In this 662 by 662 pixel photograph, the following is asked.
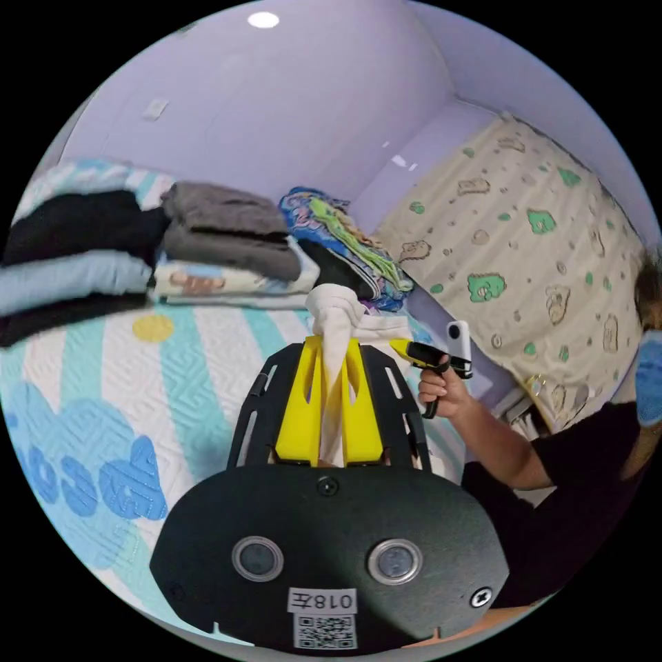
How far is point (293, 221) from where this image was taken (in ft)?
4.164

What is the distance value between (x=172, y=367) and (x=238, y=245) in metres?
0.276

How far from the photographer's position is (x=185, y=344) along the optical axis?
0.291 metres

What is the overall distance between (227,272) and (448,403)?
504 millimetres

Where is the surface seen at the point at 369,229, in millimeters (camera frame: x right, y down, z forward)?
(349, -1081, 1750)

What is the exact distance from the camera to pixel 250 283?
411 millimetres

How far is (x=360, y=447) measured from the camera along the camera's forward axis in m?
0.064

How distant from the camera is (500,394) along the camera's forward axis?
47.33 inches

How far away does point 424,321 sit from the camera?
158.2cm

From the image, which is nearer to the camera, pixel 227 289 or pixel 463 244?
pixel 227 289

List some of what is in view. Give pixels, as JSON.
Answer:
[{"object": "white sleeveless shirt", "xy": [336, 310]}, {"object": "patterned curtain", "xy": [538, 262]}, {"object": "quilted bedspread", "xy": [103, 386]}]

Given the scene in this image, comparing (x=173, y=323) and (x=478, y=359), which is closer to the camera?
(x=173, y=323)

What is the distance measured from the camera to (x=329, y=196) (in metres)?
1.632

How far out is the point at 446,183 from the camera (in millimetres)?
1239

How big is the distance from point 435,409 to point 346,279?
66.5 centimetres

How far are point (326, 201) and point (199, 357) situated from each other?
70.27 inches

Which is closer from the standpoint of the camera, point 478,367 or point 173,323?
point 173,323

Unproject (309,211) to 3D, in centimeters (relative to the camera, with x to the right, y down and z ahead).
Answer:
(-19.0, -98.4, 132.4)
